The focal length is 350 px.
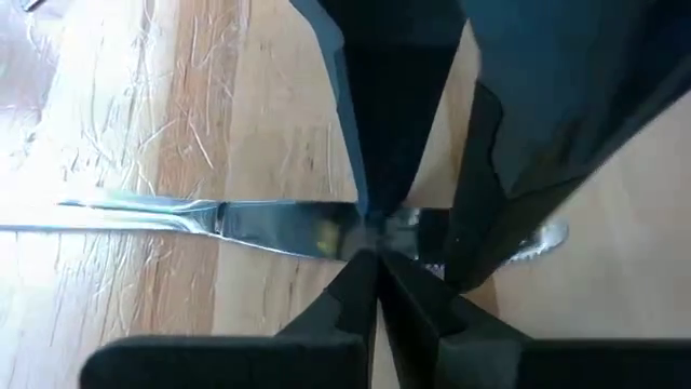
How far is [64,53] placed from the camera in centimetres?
13.6

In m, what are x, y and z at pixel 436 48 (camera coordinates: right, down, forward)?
(0.019, -0.033, 0.076)

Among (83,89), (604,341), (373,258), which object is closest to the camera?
(604,341)

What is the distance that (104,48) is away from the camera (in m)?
0.134

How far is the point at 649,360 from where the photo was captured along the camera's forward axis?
3.5 cm

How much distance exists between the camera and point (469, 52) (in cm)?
11.7

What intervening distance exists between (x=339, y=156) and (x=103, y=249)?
0.280 feet

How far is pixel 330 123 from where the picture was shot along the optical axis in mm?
116

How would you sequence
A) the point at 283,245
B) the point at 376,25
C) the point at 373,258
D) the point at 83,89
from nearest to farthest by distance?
the point at 376,25
the point at 373,258
the point at 283,245
the point at 83,89

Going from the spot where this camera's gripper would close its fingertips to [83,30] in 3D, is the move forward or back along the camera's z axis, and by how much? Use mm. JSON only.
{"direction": "forward", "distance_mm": 25}

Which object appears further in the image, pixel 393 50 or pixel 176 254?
pixel 176 254

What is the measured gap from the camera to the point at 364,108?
0.076 meters

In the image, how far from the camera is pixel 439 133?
0.118m

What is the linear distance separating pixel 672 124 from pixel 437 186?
0.223 ft

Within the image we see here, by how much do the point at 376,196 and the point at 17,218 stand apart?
126 mm

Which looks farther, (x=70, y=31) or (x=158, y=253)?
(x=70, y=31)

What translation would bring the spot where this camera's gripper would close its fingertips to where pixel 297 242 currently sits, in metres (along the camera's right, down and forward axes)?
(-0.026, -0.005, 0.002)

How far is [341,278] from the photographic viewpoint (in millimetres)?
78

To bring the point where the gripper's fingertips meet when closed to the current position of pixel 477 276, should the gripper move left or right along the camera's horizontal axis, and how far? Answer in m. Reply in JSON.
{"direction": "right", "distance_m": 0.020}

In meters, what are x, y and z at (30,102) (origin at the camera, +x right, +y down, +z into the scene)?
(-0.124, -0.037, 0.135)

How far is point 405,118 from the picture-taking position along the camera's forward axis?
0.082 m

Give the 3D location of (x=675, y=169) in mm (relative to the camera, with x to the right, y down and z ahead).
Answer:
(92, -8, 97)

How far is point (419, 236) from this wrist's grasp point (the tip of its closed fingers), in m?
0.014

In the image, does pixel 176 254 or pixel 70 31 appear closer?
pixel 176 254

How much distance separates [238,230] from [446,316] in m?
0.074

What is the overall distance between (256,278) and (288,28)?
0.286 feet
